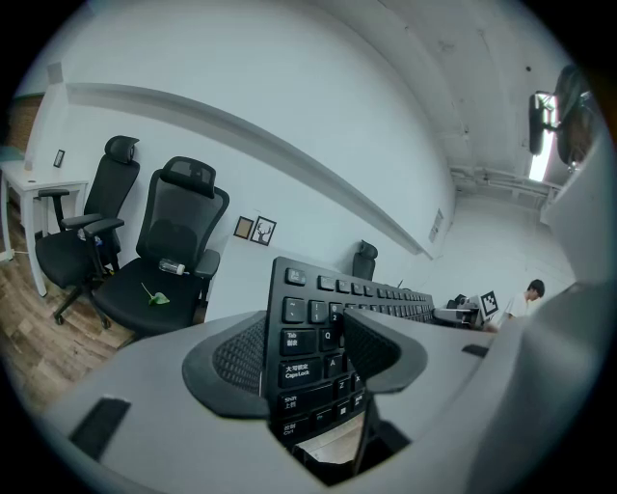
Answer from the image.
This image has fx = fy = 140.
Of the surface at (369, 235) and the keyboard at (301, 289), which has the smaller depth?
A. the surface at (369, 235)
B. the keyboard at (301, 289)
B
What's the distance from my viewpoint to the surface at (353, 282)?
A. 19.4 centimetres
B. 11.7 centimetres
B
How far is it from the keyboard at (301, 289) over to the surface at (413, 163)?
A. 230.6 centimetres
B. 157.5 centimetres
B
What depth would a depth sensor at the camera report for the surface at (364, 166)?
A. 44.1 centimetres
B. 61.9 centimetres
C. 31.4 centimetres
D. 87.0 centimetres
D
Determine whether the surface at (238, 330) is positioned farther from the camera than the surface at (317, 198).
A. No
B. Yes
A
